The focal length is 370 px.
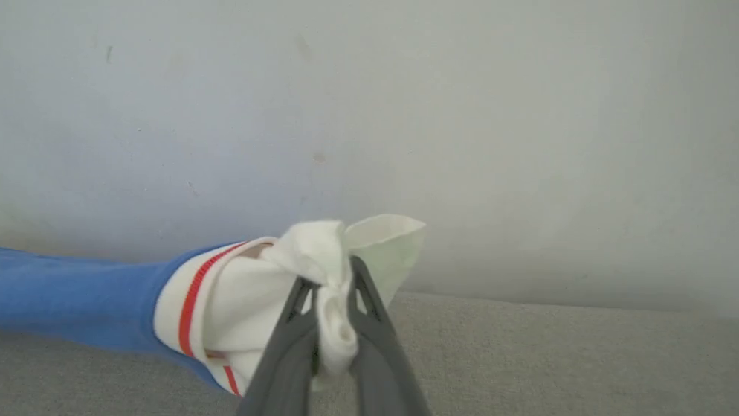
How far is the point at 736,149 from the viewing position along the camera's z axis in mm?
285

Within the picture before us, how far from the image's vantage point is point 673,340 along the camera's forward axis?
0.857 feet

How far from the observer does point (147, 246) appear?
15.81 inches

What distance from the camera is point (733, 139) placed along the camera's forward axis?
27.9 cm

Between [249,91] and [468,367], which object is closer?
[468,367]

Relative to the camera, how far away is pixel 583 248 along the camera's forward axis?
1.219 ft

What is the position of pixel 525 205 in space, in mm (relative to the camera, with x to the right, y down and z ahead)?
(136, -2, 335)

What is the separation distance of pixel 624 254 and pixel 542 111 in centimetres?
19.9

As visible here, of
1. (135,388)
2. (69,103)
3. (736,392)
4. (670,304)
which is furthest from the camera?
(670,304)

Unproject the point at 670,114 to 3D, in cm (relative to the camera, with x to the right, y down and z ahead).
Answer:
(20.8, -6.5, 26.9)

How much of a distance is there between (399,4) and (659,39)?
0.159m

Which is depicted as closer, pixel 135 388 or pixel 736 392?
pixel 135 388

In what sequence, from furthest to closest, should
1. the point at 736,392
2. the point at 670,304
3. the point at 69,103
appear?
1. the point at 670,304
2. the point at 69,103
3. the point at 736,392

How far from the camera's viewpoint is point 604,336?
259 mm

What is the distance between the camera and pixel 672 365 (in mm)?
245

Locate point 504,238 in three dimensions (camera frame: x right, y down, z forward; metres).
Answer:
(0.129, 0.030, 0.366)

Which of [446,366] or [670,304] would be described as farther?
[670,304]

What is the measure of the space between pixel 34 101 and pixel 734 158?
0.556 m

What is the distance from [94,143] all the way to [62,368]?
195 mm

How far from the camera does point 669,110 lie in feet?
0.873

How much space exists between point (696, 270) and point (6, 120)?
672mm

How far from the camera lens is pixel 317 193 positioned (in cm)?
33.6

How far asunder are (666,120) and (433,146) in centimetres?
16.0
